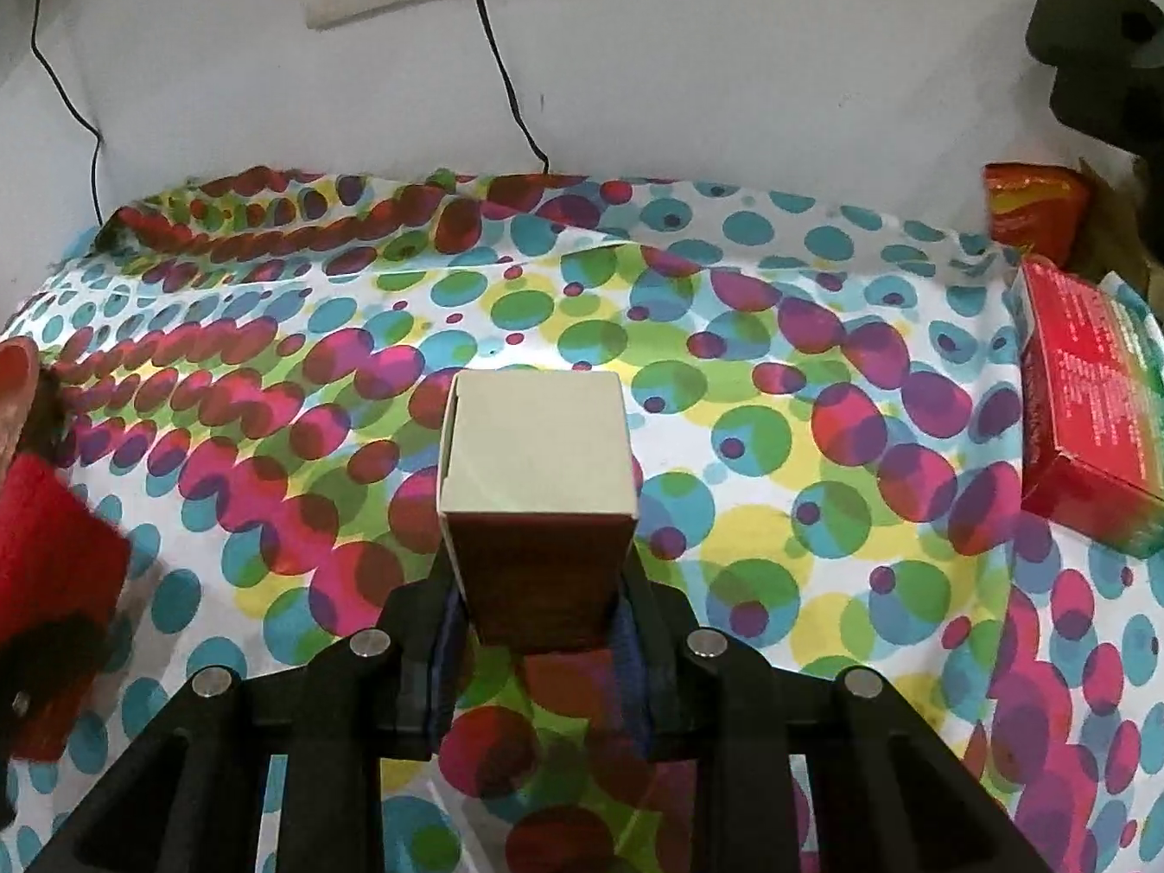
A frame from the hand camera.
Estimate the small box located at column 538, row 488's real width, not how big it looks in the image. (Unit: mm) The physical width of the small box located at column 538, row 488 comes out to 27 mm.
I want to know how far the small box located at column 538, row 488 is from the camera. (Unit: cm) The depth of the small box located at column 538, row 488 is 7.4 cm.
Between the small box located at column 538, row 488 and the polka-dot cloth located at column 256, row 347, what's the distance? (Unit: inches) In the real scene, the small box located at column 538, row 488 and the polka-dot cloth located at column 256, row 347 are separated by 7.9 in, point to point.
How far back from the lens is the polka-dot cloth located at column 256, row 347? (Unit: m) From where the picture was taken, the polka-dot cloth located at column 256, row 347 is about 0.221 m away.
